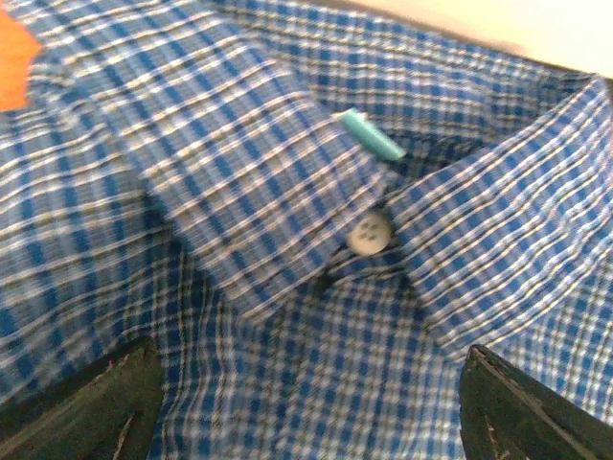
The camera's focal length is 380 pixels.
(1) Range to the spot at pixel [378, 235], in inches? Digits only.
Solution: 4.8
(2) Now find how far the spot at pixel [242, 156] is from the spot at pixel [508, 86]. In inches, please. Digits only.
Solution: 4.6
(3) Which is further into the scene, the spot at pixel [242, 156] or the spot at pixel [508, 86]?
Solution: spot at pixel [508, 86]
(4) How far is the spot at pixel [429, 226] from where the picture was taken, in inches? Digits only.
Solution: 4.7
